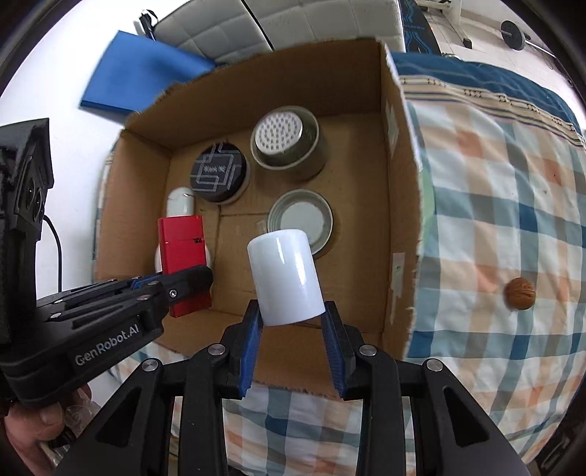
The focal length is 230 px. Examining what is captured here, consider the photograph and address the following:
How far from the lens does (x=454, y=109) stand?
16.7 centimetres

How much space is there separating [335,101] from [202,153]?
0.169 m

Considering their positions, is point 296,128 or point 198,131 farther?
point 198,131

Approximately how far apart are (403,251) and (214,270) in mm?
214

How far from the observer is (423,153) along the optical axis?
0.619 ft

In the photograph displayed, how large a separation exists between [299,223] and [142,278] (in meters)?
0.140

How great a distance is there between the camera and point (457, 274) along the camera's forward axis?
17.3 cm

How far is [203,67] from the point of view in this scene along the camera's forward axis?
567 mm

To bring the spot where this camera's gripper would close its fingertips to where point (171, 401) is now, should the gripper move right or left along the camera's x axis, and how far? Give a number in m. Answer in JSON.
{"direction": "left", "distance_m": 0.044}

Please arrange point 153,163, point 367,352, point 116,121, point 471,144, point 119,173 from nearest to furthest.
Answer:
point 367,352 → point 471,144 → point 119,173 → point 153,163 → point 116,121

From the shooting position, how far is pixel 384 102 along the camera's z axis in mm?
162

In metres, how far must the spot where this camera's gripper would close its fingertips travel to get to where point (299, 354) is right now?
0.051

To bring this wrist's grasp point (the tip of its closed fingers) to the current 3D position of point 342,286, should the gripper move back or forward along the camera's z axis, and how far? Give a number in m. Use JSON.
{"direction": "forward", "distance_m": 0.082}

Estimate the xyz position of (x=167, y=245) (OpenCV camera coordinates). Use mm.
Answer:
(-80, -3, 132)

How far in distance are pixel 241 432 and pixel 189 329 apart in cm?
20.1

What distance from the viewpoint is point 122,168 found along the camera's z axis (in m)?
0.234

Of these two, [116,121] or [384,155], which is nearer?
[384,155]

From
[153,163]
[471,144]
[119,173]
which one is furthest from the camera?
[153,163]

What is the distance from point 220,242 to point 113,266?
156 millimetres

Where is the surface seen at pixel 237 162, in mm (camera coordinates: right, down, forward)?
(-58, -96, 234)

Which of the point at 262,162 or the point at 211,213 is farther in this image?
the point at 211,213

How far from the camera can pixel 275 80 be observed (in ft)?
0.566

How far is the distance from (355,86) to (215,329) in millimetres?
271

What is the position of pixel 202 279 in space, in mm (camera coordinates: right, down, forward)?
(-60, 21, 145)

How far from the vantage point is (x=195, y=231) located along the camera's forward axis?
14.8 centimetres

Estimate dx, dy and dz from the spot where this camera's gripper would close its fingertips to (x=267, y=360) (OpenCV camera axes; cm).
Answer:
(-1.7, 4.2, 1.6)

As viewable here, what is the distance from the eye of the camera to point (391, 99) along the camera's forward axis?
13.0 centimetres
